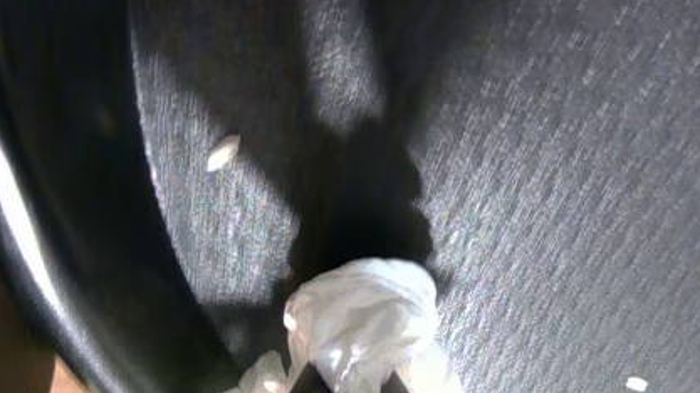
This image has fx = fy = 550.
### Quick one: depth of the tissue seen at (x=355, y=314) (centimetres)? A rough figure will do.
The camera is 9 centimetres from the tissue seen at (x=355, y=314).

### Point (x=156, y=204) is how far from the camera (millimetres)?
Point (x=156, y=204) sits about 88 millimetres away.

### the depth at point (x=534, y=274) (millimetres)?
The camera is 108 millimetres from point (x=534, y=274).

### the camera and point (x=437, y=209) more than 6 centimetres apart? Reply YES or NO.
YES.

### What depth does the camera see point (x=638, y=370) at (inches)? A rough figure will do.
It's 5 inches away.

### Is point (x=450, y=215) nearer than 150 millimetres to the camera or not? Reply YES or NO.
YES.

